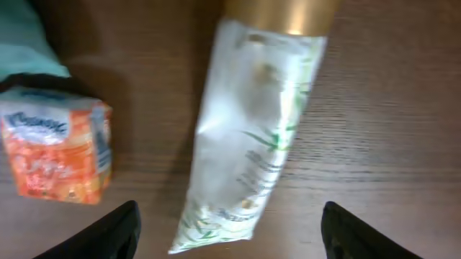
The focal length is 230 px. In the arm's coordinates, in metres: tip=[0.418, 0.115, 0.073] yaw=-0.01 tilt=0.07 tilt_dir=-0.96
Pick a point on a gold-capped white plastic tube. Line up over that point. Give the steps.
Gold-capped white plastic tube: pixel (251, 144)
Spot straight below the gripper: (225, 148)
Offset right in the picture ≈ 0.015 m
Offset up in the picture ≈ 0.006 m
Picture right, in the arm's axes = (cos(yaw), sin(yaw)) = (cos(-0.01), sin(-0.01)) = (1.000, -0.010)
Picture up, in the arm's axes = (-sin(yaw), cos(yaw)) = (0.010, 1.000)
Move = offset right · picture right + offset up · picture up = 0.015 · (1.000, -0.010) + 0.006 · (0.010, 1.000) = (0.015, 0.006) m
Target = tip + move = (0.418, 0.115) + (0.015, 0.006) = (0.433, 0.121) m
Distance to move = √(0.015² + 0.006²) = 0.016 m
Lined up before moving (within 0.02 m)? 0.016 < 0.02, so yes
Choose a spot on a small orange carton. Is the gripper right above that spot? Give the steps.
Small orange carton: pixel (57, 152)
Spot straight below the gripper: (225, 148)
Offset right in the picture ≈ -0.104 m
Offset up in the picture ≈ -0.004 m
Picture right, in the arm's axes = (cos(yaw), sin(yaw)) = (cos(-0.01), sin(-0.01)) = (1.000, -0.010)
Picture up, in the arm's axes = (-sin(yaw), cos(yaw)) = (0.010, 1.000)
Move = offset right · picture right + offset up · picture up = -0.104 · (1.000, -0.010) + (-0.004) · (0.010, 1.000) = (-0.104, -0.003) m
Target = tip + move = (0.418, 0.115) + (-0.104, -0.003) = (0.314, 0.112) m
Distance to move = √((-0.104)² + (-0.003)²) = 0.104 m
Lined up (within 0.02 m)? 0.104 ≥ 0.02, so no
